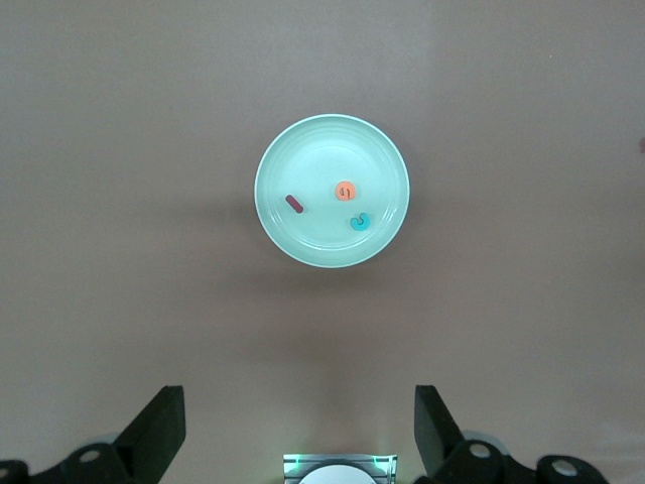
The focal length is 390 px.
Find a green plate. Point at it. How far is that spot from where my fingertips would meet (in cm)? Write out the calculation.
Where the fingertips would meet: pixel (301, 394), depth ~ 16.4 cm
Green plate: pixel (333, 184), depth ~ 51.6 cm
Ahead = object depth - fingertip depth = 51.6 - 16.4 = 35.2 cm
Right of the fingertips ~ 2.0 cm
Down from the fingertips ~ -14.4 cm
Distance = sqrt(ahead**2 + right**2 + down**2) = sqrt(35.2**2 + 2.0**2 + (-14.4)**2) = 38.1 cm
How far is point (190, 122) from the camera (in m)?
0.492
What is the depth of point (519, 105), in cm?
49.4
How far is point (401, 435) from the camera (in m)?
0.654
